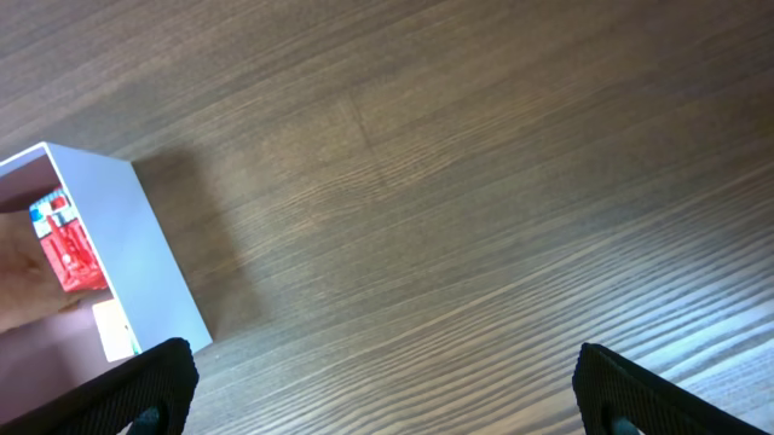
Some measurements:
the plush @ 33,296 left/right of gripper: left
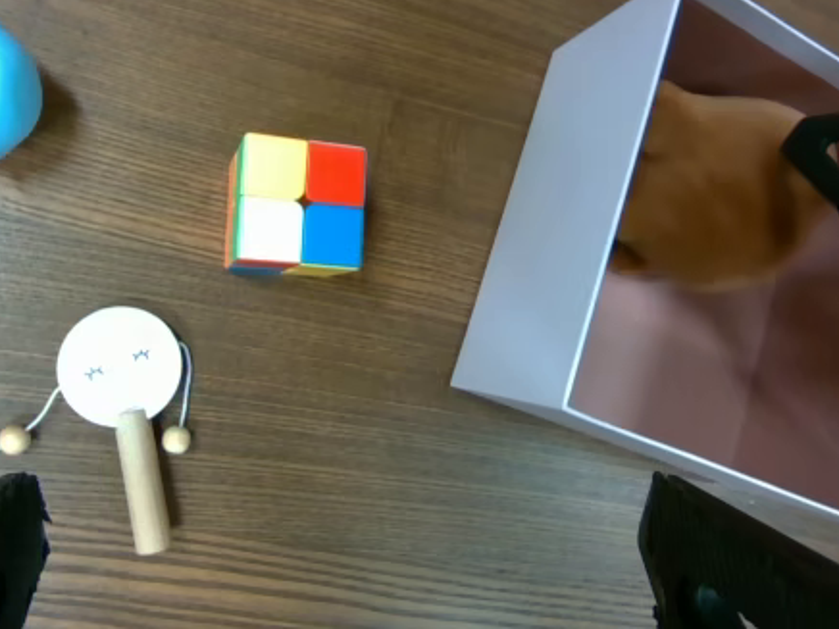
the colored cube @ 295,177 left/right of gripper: left
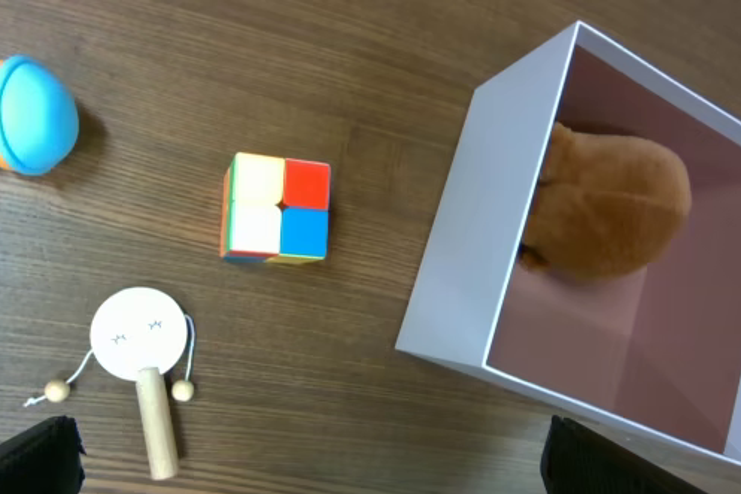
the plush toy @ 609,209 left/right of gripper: right
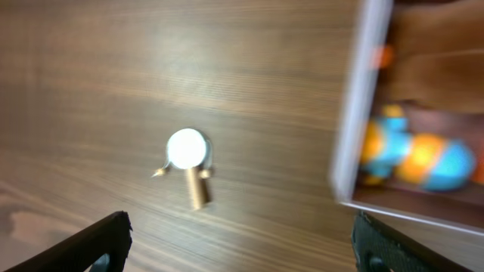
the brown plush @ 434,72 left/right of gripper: right
